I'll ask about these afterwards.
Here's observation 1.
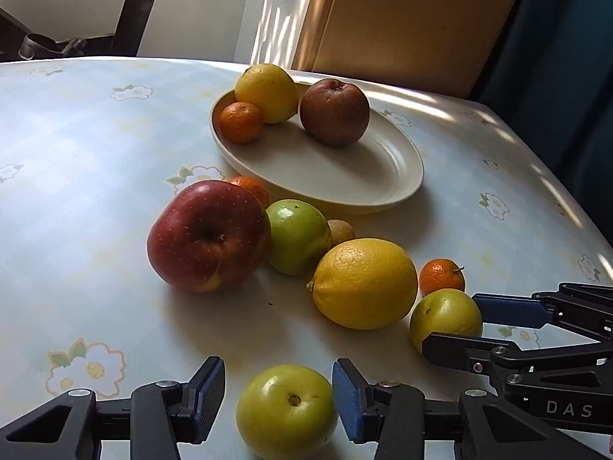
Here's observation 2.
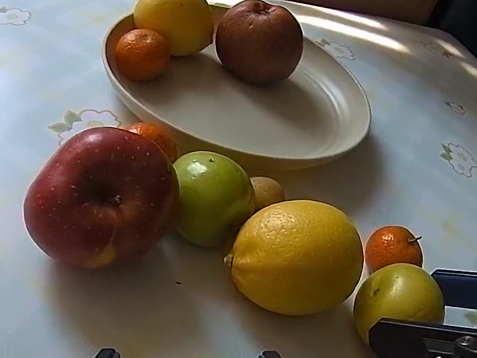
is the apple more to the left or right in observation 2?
Left.
